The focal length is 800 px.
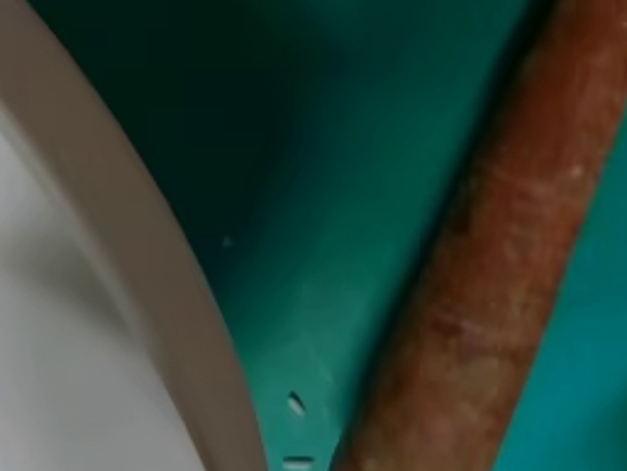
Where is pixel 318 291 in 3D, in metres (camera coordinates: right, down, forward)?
(0.001, 0.011, 0.159)

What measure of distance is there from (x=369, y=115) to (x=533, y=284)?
41 millimetres

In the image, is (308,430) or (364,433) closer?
(364,433)

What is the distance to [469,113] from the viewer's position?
0.142 metres

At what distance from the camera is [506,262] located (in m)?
0.130

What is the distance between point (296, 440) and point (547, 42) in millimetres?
97

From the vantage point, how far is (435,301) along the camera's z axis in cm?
13.7

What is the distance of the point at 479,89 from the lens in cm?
14.1

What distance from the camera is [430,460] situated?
0.456ft

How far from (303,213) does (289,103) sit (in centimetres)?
2.1

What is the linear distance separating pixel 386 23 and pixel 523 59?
0.024 metres

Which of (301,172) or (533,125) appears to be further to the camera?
(301,172)

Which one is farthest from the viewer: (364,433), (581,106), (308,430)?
(308,430)

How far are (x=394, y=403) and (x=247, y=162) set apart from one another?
0.052 m

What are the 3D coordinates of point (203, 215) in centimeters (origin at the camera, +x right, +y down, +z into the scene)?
(-2.2, -0.4, 15.6)

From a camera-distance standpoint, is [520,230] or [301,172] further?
[301,172]

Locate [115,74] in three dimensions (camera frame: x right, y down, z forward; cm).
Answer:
(-3.7, -3.0, 14.8)

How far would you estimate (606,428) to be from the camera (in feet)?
0.534

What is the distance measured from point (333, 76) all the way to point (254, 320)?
52 millimetres

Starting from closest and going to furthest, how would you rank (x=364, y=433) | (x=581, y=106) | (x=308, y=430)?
(x=581, y=106) < (x=364, y=433) < (x=308, y=430)

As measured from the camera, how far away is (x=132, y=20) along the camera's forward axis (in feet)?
0.472

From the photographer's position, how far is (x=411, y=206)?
0.493 feet

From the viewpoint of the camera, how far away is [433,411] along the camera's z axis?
0.137 metres
